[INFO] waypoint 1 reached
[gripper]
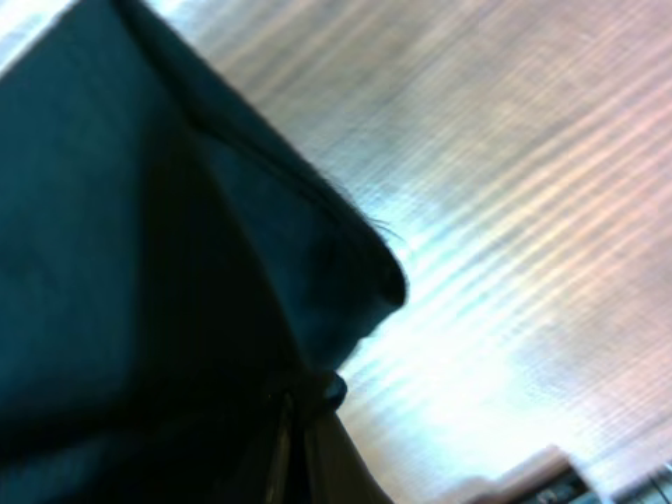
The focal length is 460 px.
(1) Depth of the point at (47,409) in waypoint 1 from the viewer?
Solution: approx. 7 in
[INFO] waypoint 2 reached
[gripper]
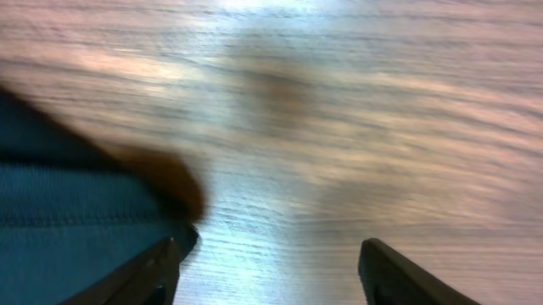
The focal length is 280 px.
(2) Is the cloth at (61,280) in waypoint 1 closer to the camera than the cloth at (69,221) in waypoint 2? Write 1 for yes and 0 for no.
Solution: 0
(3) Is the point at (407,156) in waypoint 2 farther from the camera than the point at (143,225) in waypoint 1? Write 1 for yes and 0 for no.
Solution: 0
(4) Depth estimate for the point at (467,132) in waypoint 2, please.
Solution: approx. 5 in
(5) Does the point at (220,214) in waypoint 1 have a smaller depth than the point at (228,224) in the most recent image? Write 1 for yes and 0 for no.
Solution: 0
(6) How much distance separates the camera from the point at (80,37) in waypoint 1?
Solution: approx. 5 in
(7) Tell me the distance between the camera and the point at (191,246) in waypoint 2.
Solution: approx. 6 in
